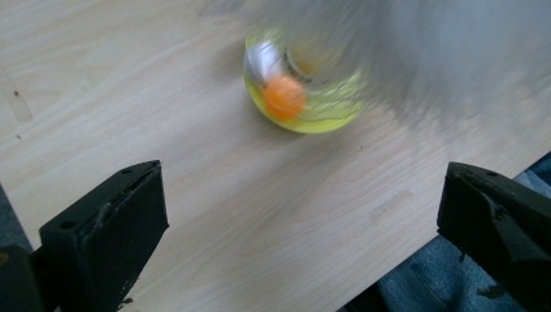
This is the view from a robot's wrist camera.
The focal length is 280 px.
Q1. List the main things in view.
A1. Bowl, orange object, blurry grey shape, wooden surface, black gripper jaws, denim

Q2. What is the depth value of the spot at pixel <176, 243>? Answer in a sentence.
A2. Relative to the camera, the spot at pixel <176, 243> sits at a depth of 19.5 cm.

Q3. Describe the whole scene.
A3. Two black gripper jaws reach in from the lower sides over a light wooden surface. A yellow-green bowl holding a round orange item and something silvery sits near the top, partly hidden by a blurry grey shape. Blue denim shows at the lower right.

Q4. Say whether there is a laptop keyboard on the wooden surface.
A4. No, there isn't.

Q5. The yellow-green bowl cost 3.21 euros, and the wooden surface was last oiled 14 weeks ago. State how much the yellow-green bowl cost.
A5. The yellow-green bowl cost 3.21 euros.

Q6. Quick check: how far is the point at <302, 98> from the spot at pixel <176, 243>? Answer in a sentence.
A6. Between the point at <302, 98> and the spot at pixel <176, 243>, the distance is 13.1 cm.

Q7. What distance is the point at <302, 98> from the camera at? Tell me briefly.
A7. The point at <302, 98> sits 17.8 cm from the camera.

